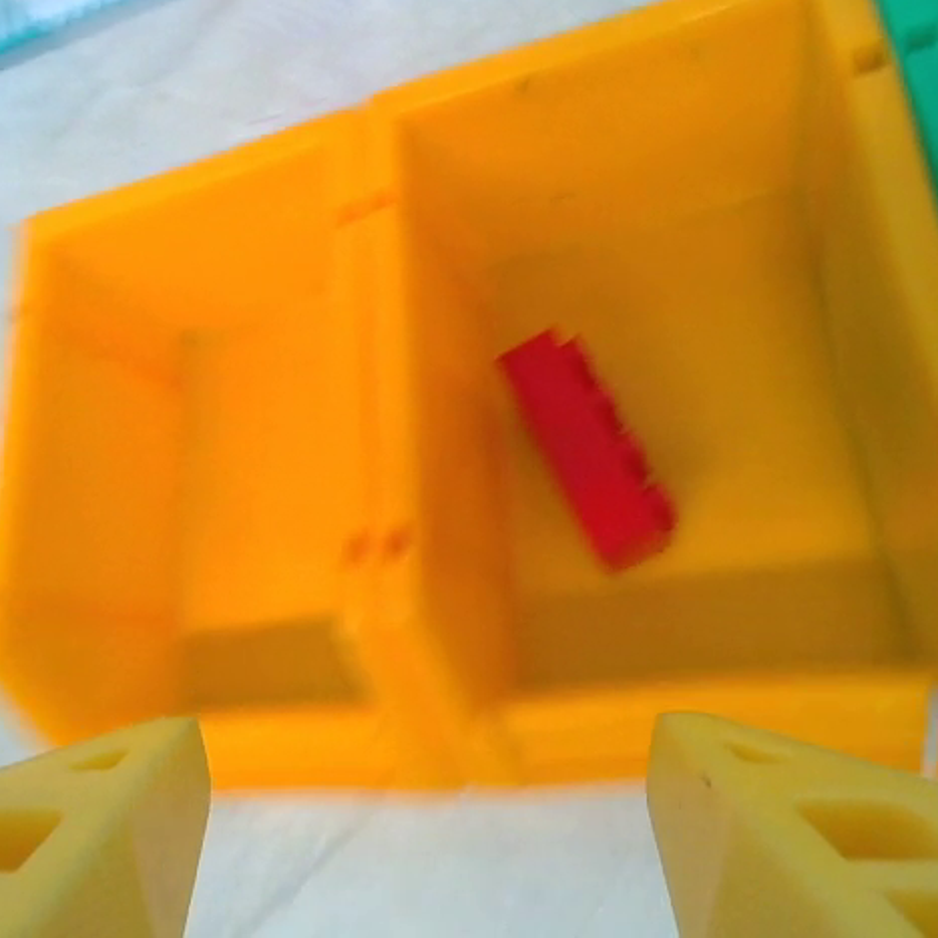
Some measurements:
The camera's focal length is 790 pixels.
Prompt: Which side of the gripper, right or left, faces away from the red block located at 625,511 in the camera image?
Response: left

Prompt: Between the orange bin located at 282,517 and the image centre, which has the larger pixel x-coordinate, the centre or the object?
Response: the centre

Prompt: Would cropping away the right half of this picture keep the red block located at 625,511 in view?
Response: no

Prompt: Of the right or left border of the picture, which does the orange bin located at 282,517 sit away from?
Response: right

